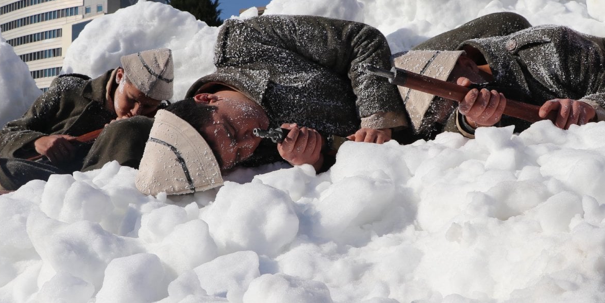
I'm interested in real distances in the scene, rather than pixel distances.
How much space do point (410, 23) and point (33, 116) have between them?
1973 mm

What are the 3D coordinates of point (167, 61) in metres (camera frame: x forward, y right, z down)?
(2.17, -0.48, -0.32)

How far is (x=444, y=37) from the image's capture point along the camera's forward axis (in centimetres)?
211

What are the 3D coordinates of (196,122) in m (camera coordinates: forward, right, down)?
(1.40, -0.24, -0.07)

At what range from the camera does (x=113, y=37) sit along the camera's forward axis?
324 cm

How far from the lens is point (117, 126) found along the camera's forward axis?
169 cm

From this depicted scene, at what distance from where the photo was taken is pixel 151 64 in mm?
2140

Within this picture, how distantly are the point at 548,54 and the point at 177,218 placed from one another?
1.19m

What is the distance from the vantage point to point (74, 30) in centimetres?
1033

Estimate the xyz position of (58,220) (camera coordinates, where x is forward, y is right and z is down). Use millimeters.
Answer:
(1142, -456, 128)

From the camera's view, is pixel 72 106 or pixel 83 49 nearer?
pixel 72 106

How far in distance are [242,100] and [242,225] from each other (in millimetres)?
578

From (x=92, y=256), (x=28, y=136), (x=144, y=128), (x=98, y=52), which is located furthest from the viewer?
(x=98, y=52)

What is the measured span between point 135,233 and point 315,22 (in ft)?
3.14

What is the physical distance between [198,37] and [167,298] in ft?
8.06

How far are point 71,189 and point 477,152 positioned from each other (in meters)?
0.79

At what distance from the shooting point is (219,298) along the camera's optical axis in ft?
2.78

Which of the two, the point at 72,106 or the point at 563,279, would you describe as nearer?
the point at 563,279

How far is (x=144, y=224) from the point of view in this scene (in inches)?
43.9

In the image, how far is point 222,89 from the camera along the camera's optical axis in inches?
68.8

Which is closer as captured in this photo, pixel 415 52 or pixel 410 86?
pixel 410 86

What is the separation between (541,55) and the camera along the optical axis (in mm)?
1751

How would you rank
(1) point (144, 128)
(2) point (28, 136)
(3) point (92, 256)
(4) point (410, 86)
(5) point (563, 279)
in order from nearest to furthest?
(5) point (563, 279)
(3) point (92, 256)
(4) point (410, 86)
(1) point (144, 128)
(2) point (28, 136)
